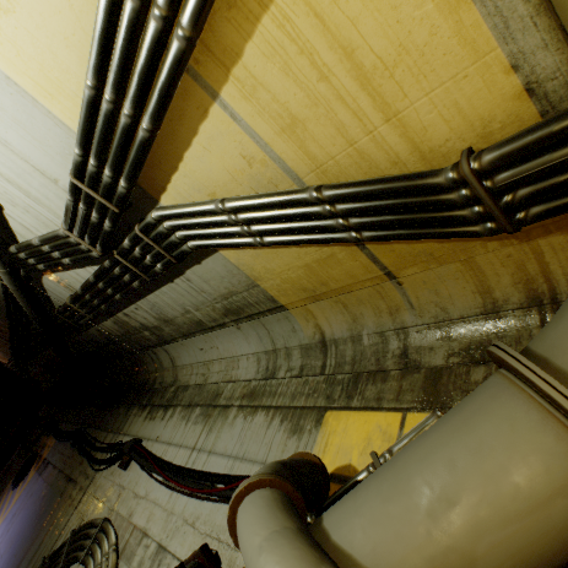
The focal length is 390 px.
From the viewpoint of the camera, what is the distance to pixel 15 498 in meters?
7.73

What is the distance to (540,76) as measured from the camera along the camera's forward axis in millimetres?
1457

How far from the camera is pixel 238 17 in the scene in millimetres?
1637

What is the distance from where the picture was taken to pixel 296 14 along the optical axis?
1556 millimetres

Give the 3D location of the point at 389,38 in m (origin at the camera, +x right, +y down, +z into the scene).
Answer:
(0.38, -0.90, 1.52)

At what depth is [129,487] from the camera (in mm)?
4300

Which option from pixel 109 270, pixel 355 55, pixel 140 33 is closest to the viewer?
pixel 355 55

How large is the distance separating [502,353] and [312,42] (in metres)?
1.36

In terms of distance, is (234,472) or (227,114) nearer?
(227,114)

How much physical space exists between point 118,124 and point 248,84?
81cm

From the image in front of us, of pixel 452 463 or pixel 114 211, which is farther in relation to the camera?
pixel 114 211

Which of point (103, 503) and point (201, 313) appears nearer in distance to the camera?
point (201, 313)

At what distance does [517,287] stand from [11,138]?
3484 millimetres

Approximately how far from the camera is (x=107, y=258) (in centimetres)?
382

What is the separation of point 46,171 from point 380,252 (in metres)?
2.62

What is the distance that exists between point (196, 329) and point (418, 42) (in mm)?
3571

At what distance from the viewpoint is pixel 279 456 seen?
2873 millimetres

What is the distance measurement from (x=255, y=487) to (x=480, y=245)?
1620mm

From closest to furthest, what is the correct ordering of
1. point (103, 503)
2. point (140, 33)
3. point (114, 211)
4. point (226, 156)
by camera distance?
point (140, 33) → point (226, 156) → point (114, 211) → point (103, 503)

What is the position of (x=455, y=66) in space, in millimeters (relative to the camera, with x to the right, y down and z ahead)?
(623, -793, 1519)

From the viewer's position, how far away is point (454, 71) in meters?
1.53

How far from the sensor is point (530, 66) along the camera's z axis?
4.74 ft

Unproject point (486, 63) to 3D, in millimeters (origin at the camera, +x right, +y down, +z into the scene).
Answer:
(712, -781, 1479)
